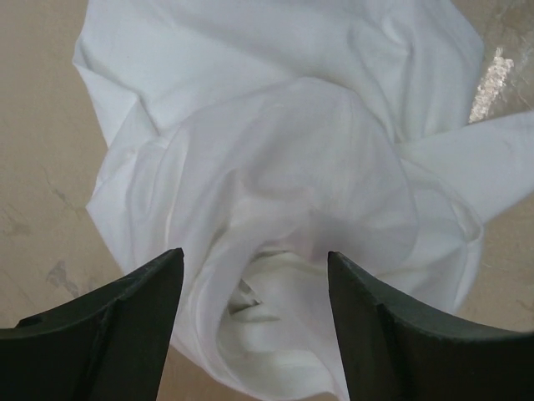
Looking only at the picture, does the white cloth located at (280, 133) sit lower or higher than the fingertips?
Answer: Higher.
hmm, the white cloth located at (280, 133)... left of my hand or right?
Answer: Right.
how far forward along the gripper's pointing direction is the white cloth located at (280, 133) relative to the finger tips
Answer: 0.077 metres.
